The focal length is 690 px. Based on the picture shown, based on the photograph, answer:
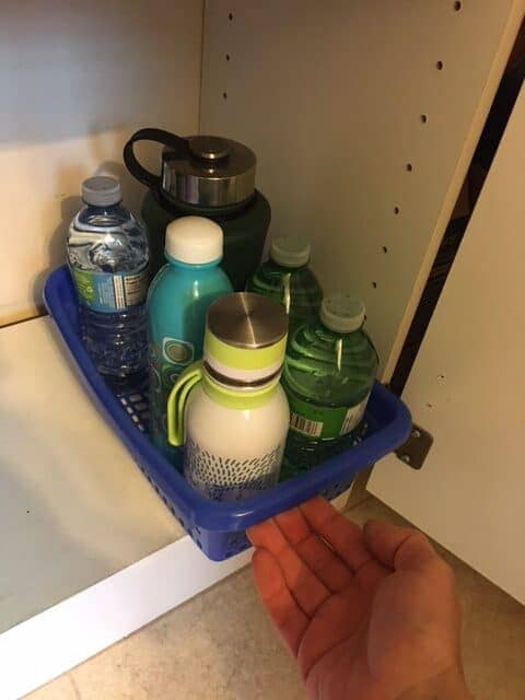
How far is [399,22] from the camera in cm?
57

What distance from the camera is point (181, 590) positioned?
73 centimetres

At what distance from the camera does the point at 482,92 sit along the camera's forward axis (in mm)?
522

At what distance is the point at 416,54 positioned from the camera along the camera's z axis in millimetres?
561

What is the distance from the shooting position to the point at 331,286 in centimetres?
74

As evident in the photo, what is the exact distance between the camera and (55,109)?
73 cm

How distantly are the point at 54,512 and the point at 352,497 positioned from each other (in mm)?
401

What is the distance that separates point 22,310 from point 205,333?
39cm

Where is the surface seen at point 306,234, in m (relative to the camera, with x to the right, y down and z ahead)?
(0.05, -0.13, 0.75)

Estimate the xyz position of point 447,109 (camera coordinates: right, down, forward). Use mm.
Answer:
(149, -193, 553)

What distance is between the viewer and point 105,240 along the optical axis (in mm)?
683

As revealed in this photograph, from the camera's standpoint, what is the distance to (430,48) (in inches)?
21.6

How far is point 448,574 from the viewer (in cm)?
54

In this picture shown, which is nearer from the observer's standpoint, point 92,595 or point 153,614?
point 92,595

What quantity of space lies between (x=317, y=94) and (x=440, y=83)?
0.50ft

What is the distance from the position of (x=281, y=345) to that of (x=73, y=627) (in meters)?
0.34

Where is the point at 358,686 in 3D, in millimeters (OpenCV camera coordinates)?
(72, 251, 515)

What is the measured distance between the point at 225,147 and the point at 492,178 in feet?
0.83

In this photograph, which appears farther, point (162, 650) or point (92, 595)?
point (162, 650)

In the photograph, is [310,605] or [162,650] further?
[162,650]

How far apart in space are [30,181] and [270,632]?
0.57m
